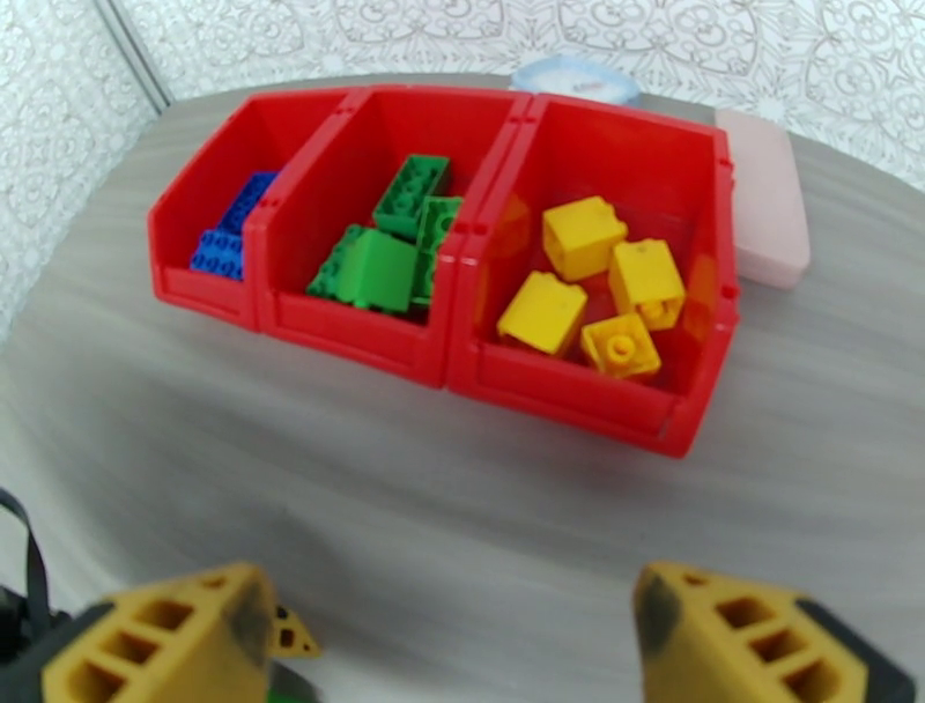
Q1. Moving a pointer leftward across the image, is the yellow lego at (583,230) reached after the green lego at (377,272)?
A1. no

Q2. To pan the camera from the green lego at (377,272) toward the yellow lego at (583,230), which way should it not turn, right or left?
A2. left

